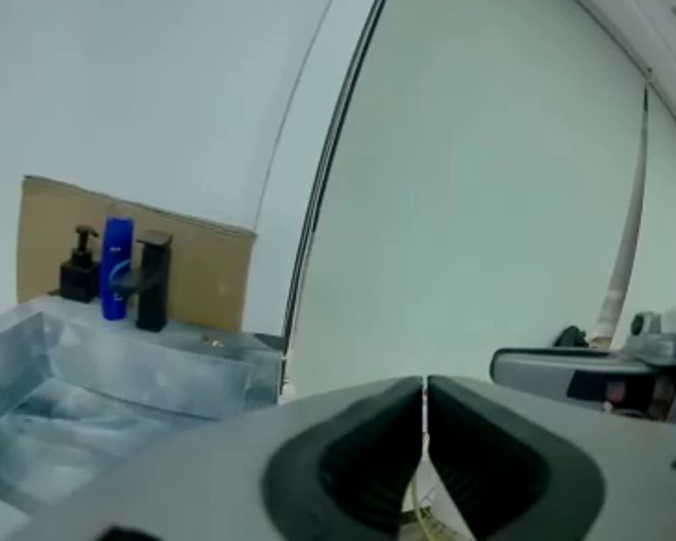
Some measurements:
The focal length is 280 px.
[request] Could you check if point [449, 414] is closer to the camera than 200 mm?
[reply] Yes
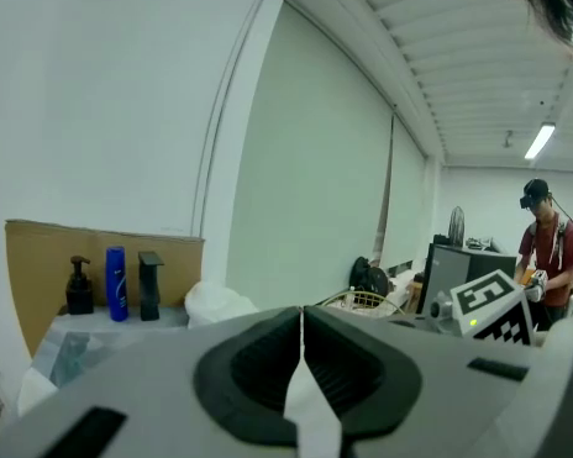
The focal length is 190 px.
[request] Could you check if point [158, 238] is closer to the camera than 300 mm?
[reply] No
